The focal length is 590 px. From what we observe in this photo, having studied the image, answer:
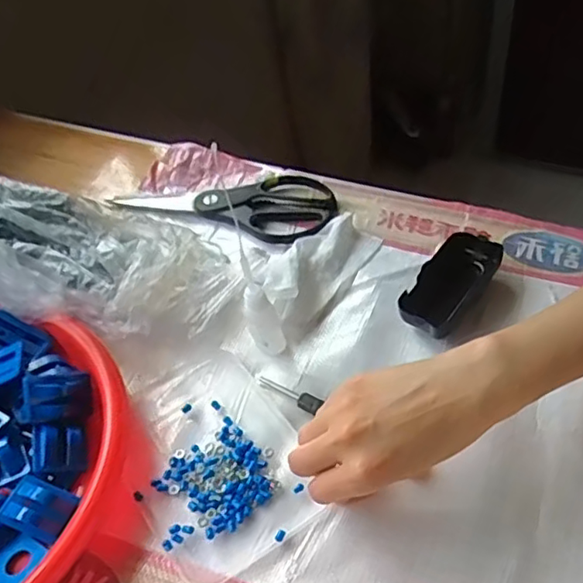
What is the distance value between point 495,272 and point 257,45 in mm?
1190

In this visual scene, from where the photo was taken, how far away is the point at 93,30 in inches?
58.84

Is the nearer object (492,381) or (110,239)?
(492,381)

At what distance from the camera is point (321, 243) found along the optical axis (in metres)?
0.560

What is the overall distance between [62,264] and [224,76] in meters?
1.187

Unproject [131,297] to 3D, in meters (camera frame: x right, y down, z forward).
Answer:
(-0.120, 0.009, 0.492)

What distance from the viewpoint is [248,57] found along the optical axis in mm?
1567

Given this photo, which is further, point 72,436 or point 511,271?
point 511,271

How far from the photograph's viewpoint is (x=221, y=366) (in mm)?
492

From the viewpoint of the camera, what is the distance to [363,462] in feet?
1.064

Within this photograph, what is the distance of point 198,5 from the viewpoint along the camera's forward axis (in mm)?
1472

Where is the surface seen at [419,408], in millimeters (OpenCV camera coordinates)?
(76, 69, 335)

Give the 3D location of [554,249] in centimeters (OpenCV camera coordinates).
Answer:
(24.7, -4.0, 53.4)

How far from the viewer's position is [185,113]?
1665 mm

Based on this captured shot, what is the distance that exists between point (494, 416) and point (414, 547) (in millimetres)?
107

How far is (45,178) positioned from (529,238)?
1.639ft

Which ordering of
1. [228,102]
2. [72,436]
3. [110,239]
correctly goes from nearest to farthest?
[72,436], [110,239], [228,102]

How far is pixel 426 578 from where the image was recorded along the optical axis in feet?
1.145

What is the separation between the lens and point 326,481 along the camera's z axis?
1.134 ft

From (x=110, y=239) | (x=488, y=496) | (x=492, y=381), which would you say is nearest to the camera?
(x=492, y=381)

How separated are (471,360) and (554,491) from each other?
0.394ft

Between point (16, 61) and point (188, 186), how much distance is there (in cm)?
100.9
